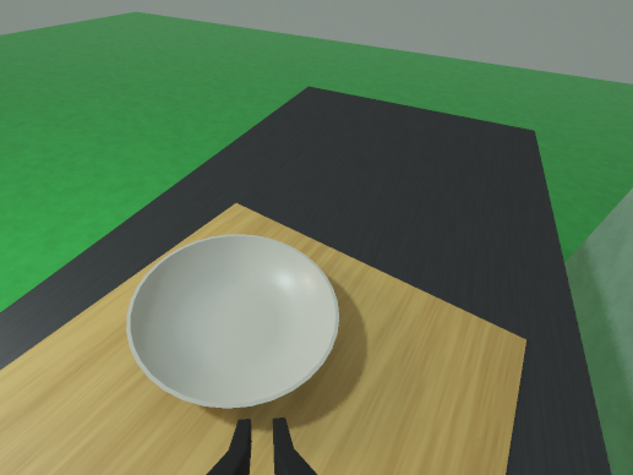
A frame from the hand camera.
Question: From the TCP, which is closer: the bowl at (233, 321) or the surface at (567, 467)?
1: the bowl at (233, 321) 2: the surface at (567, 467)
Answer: 1

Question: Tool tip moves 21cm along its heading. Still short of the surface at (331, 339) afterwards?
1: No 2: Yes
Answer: 1

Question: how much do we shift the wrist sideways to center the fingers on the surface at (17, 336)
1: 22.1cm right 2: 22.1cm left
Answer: 2

